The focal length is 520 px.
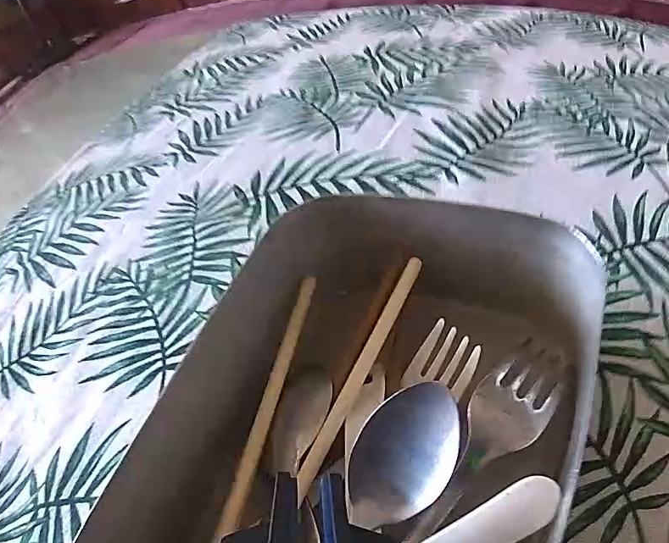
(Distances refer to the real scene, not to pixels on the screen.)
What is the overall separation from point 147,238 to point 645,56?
43.6 cm

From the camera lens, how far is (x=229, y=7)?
4.003 feet

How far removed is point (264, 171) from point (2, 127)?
0.584m

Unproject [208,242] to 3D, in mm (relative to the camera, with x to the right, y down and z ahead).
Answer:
(-72, -18, 295)

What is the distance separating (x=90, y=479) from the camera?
7.78 inches

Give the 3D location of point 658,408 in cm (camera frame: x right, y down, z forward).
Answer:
(12.5, 4.7, 16.7)

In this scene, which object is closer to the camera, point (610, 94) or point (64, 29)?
point (610, 94)

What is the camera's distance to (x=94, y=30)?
156.9cm

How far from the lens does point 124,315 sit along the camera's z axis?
27.0cm

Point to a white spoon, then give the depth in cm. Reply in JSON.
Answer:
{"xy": [487, 518], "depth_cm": 12.2}

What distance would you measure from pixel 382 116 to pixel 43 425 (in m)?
0.291

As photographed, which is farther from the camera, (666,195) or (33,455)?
(666,195)

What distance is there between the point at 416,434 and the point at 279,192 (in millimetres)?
209

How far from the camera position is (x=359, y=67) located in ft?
1.421

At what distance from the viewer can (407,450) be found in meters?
0.138

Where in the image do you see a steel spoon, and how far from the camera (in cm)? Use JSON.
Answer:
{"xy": [406, 446], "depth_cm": 13.8}

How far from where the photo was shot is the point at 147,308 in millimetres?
269

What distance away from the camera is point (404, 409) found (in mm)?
140

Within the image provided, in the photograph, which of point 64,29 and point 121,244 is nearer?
point 121,244

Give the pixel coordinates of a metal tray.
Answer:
(579, 384)
